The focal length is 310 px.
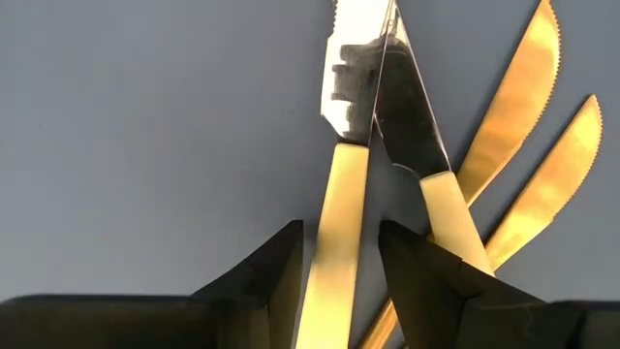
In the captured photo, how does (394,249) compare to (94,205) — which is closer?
(394,249)

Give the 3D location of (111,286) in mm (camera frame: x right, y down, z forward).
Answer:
(-83, 45, 128)

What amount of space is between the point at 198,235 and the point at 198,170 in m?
0.025

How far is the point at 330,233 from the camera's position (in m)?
0.098

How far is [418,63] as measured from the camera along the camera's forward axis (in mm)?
85

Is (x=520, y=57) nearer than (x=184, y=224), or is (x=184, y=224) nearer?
(x=520, y=57)

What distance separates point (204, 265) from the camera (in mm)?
117

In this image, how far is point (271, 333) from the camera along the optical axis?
0.197 feet

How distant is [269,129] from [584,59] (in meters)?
0.085

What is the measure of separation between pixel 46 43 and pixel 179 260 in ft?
0.270

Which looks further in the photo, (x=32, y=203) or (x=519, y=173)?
(x=32, y=203)

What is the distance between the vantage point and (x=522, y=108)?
8.6 centimetres

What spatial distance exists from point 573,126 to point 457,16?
0.145ft

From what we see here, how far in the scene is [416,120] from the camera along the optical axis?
0.090 metres

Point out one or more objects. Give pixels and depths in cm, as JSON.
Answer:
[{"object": "knife", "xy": [333, 223], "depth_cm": 9.7}]

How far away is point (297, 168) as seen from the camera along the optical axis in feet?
0.324

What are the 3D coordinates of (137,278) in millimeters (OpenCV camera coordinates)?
(-70, 40, 124)

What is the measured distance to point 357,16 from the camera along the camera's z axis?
0.082m
